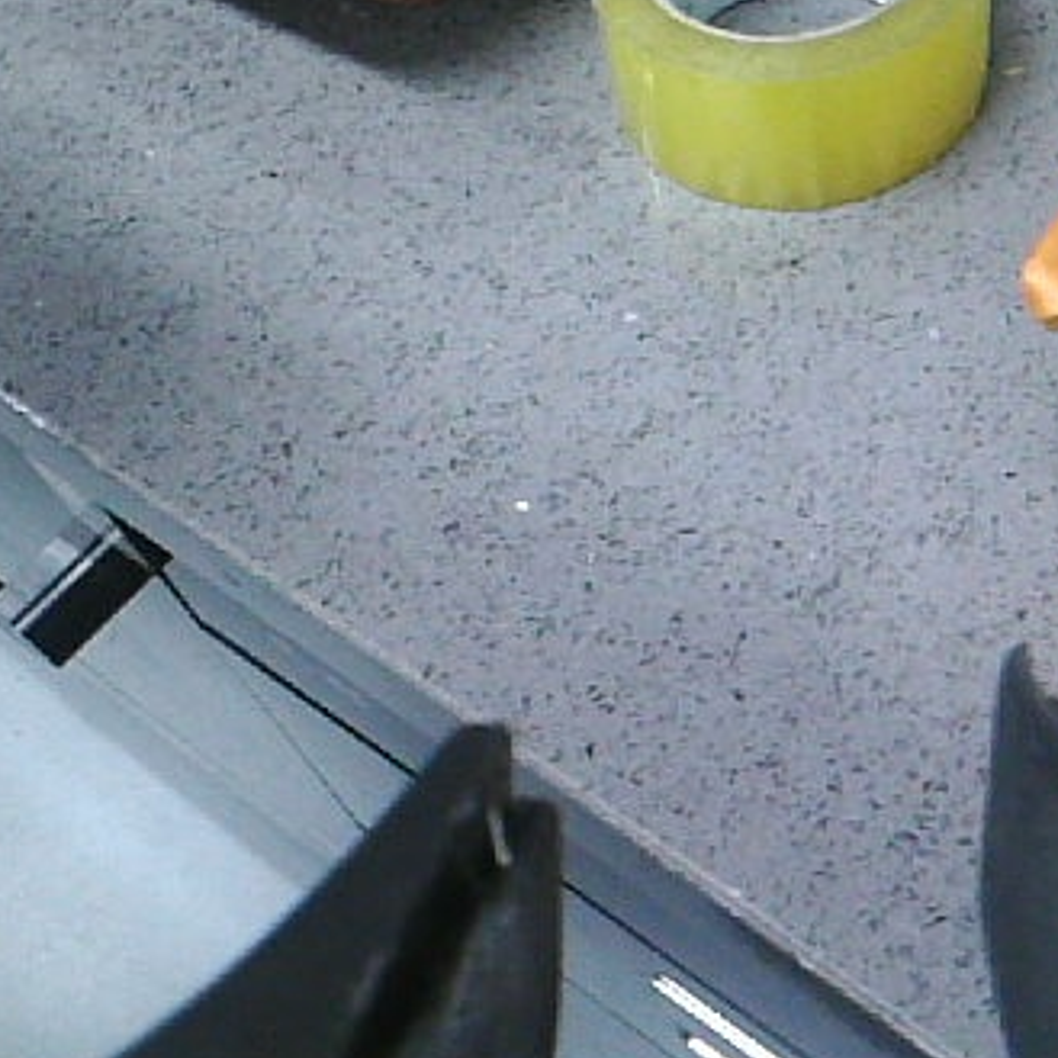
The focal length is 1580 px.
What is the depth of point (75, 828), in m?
1.312
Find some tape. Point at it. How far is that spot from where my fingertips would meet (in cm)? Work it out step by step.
Where the fingertips would meet: pixel (770, 831), depth: about 11.7 cm
Tape: pixel (799, 120), depth: about 41.1 cm
Ahead = object depth - fingertip depth = 41.1 - 11.7 = 29.4 cm
Right of the fingertips: about 1.5 cm
Down from the fingertips: about -10.4 cm
Total distance = sqrt(ahead^2 + right^2 + down^2) = sqrt(29.4^2 + 1.5^2 + (-10.4)^2) = 31.2 cm
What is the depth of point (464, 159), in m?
0.463
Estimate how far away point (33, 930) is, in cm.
126.3
